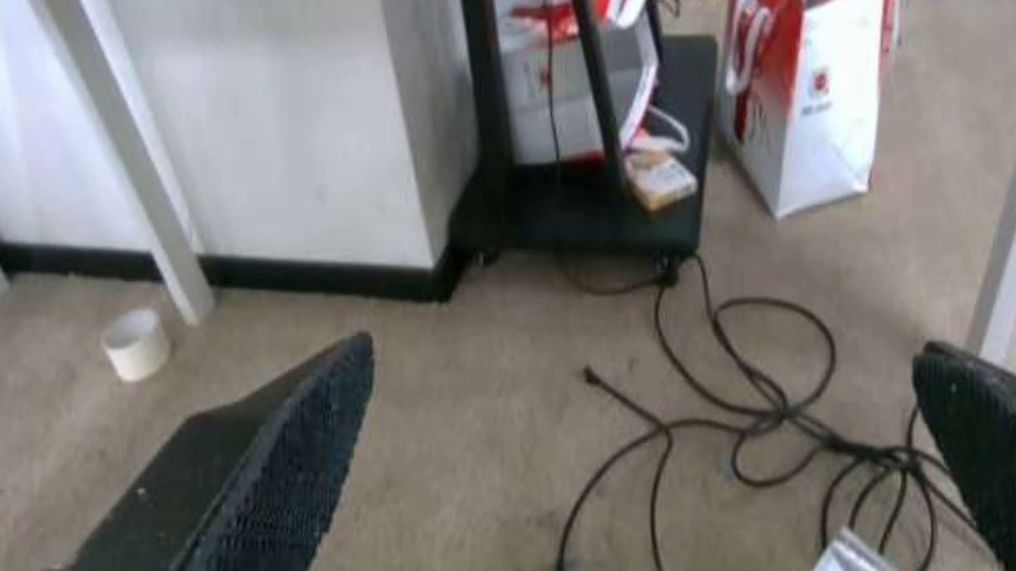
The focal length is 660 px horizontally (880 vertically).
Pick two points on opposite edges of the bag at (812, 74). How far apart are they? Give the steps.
Physical size ≈ 27.1 cm
Opposite edges: (722, 58), (878, 87)
Size in the image = √((878 − 722)² + (87 − 58)²) = 159 px
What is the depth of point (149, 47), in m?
0.978
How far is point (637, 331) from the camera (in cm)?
101.3
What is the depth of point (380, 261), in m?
1.090
